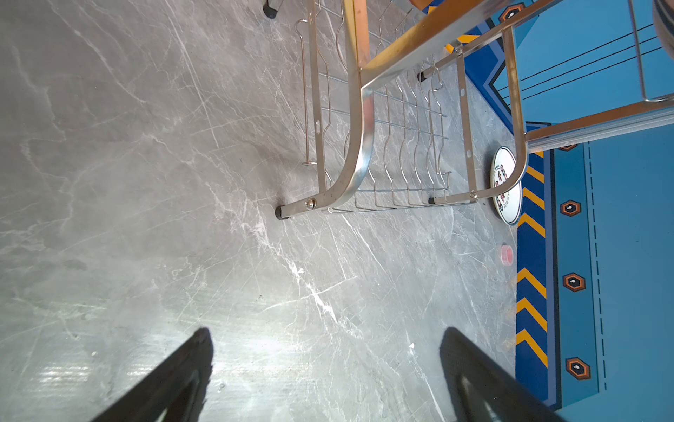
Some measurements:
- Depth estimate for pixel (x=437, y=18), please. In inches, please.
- 4 inches
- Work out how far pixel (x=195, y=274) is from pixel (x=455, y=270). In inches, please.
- 19 inches
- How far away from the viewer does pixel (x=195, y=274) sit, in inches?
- 9 inches
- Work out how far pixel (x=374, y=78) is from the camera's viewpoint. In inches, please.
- 6 inches
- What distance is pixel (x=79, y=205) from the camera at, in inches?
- 7 inches
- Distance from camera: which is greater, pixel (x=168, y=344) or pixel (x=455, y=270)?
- Pixel (x=455, y=270)
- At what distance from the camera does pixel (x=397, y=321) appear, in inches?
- 15 inches
